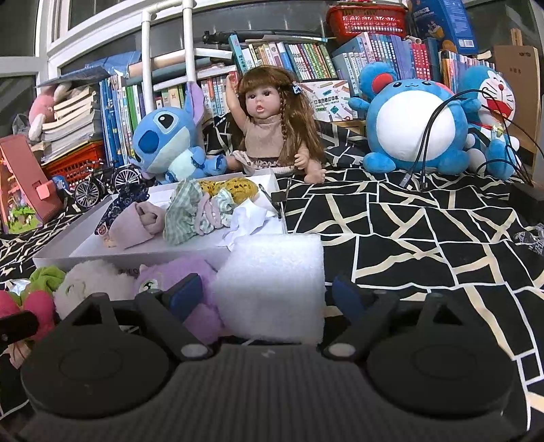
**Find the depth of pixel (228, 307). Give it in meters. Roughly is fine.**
Estimated at 0.14 meters.

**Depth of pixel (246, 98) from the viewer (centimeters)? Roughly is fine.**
It's about 42 centimeters away.

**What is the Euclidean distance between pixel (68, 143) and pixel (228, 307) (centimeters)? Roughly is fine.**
Estimated: 61 centimeters.

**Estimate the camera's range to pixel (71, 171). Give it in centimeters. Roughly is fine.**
I'd estimate 50 centimeters.

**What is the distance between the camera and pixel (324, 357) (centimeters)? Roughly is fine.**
It's about 5 centimeters away.

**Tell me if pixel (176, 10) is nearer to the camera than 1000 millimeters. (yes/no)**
yes

